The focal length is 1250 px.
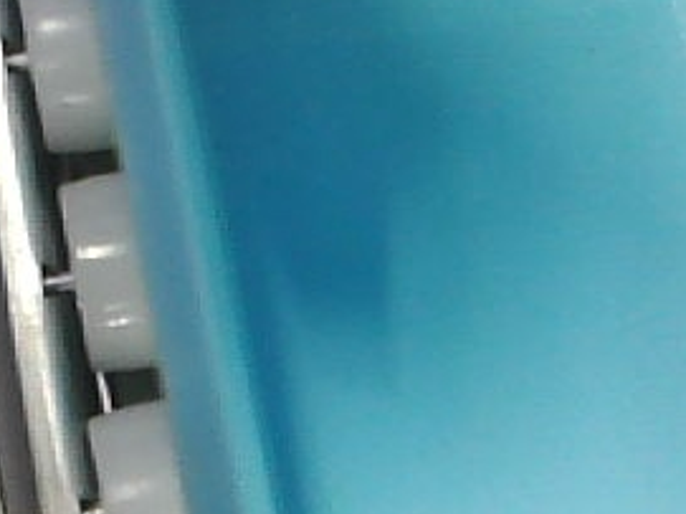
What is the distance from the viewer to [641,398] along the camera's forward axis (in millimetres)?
194

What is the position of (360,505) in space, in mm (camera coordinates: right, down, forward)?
(3, 38, 188)

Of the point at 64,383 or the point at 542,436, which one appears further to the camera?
the point at 64,383

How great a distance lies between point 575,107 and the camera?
20.0cm

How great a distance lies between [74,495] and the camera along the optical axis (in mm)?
250

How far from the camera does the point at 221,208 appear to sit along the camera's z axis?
19.2 centimetres

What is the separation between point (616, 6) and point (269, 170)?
0.060 m

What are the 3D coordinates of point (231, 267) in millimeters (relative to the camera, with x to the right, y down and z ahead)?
(-17, 2, 191)

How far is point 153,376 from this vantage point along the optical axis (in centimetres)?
26.0

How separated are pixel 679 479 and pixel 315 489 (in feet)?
0.182

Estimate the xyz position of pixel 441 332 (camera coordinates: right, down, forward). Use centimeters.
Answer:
(1.5, 1.2, 19.4)

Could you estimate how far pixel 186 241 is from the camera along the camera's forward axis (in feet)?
0.514

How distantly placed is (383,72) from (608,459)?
69mm

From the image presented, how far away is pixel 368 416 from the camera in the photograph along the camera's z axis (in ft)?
0.628

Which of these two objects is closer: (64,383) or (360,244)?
(360,244)

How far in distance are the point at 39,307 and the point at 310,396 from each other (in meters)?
0.086

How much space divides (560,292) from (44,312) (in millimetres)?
111

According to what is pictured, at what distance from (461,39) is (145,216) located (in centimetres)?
8.1

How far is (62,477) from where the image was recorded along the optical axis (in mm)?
251

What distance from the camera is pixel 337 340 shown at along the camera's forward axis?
0.634ft
